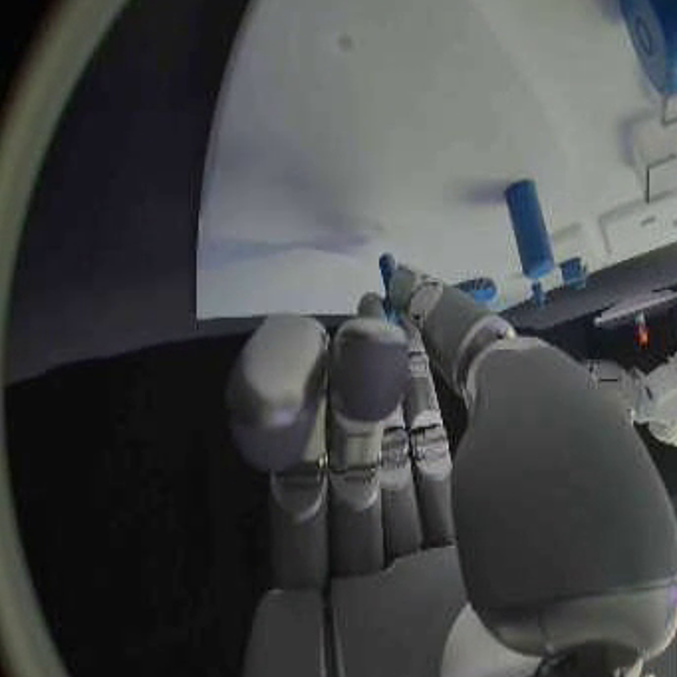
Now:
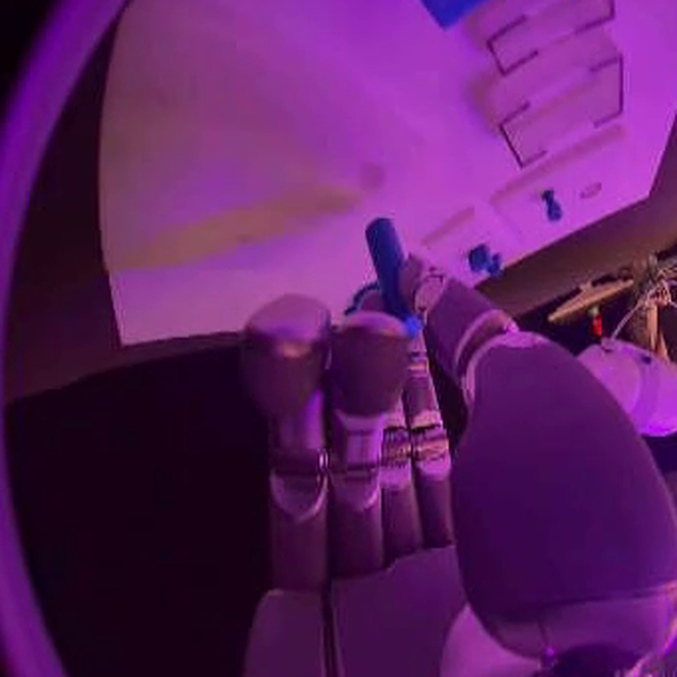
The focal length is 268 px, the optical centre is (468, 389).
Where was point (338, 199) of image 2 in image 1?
[473, 201]
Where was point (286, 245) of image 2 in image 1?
[406, 237]
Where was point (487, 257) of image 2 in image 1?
[580, 267]
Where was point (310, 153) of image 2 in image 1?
[466, 152]
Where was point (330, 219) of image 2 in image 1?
[457, 218]
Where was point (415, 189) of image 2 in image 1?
[542, 203]
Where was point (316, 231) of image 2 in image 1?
[440, 228]
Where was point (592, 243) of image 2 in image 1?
[664, 260]
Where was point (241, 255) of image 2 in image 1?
[358, 241]
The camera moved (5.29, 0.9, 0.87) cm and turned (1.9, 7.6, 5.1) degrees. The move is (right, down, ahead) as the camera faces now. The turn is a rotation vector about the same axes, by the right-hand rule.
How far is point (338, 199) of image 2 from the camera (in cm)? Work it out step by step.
Match in image 1: (473, 201)
Lens distortion: too large to triangulate
Estimated depth ≈ 13.0 cm
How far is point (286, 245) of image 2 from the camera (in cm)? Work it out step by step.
Match in image 1: (406, 237)
Lens distortion: too large to triangulate
Estimated depth ≈ 14.1 cm
